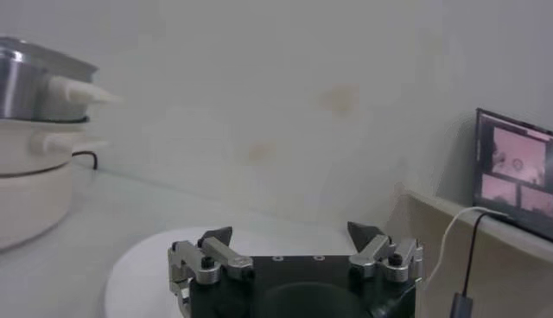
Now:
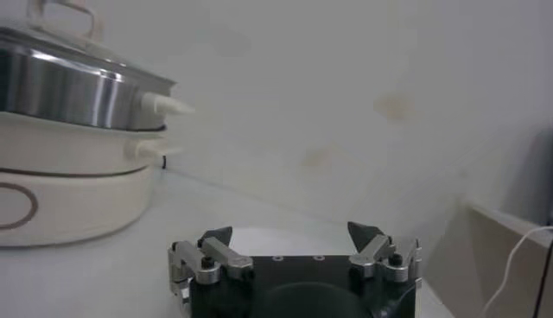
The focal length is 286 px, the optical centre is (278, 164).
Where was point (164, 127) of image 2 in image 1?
[86, 119]
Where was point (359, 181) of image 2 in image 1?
[307, 173]
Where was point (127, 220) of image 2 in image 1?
[40, 228]
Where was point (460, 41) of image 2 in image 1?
[395, 37]
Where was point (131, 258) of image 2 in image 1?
[44, 272]
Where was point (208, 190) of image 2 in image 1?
[147, 190]
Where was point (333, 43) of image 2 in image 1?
[276, 34]
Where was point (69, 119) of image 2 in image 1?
out of view
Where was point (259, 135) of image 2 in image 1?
[202, 129]
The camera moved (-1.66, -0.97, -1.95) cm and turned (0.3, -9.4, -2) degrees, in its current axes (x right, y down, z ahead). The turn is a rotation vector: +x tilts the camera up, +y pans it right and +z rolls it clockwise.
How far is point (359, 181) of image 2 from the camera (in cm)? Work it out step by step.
Match in image 1: (307, 173)
Lens distortion: small
Without the rotation = (307, 173) rotated by (-0.3, 9.4, 2) degrees = (355, 177)
Shift in x = 355 - 359 = -4 px, too small to triangulate
Estimated depth: about 71.7 cm
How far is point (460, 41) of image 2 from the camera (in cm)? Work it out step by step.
Match in image 1: (395, 37)
Lens distortion: small
Without the rotation = (395, 37) rotated by (-0.3, 9.4, 2) degrees = (459, 33)
Shift in y = 33 - 41 = -8 px, too small to triangulate
Estimated depth: about 65.4 cm
